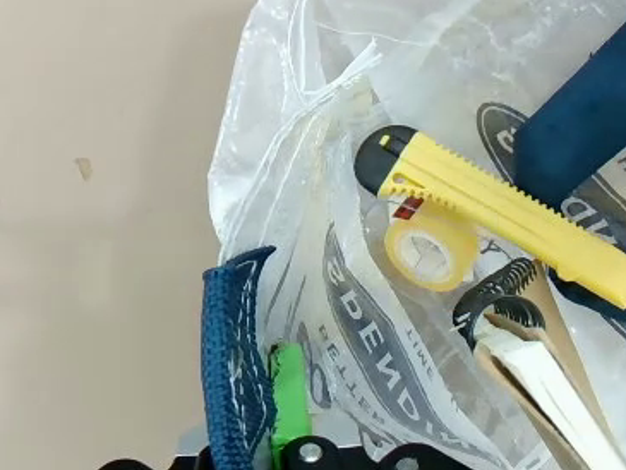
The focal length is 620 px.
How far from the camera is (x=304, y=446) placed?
111 millimetres

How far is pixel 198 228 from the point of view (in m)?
0.332

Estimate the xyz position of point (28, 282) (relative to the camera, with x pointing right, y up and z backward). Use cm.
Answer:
(-15.6, -2.6, -31.6)

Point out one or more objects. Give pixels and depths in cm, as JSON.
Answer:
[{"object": "yellow cutter", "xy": [513, 215], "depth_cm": 23.1}]

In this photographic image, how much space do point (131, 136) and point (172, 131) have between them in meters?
0.023

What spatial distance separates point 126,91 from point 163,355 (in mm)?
147

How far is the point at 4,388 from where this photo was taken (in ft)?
1.024

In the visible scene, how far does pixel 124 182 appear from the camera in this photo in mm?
326

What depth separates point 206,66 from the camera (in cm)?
33.4

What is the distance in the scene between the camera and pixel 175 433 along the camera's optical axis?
0.328 metres

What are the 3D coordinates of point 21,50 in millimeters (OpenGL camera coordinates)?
(-166, 105, -317)

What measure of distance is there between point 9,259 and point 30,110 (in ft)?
0.275

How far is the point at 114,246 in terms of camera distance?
0.325 metres

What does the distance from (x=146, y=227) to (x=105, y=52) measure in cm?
10.2

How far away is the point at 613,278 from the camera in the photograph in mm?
231
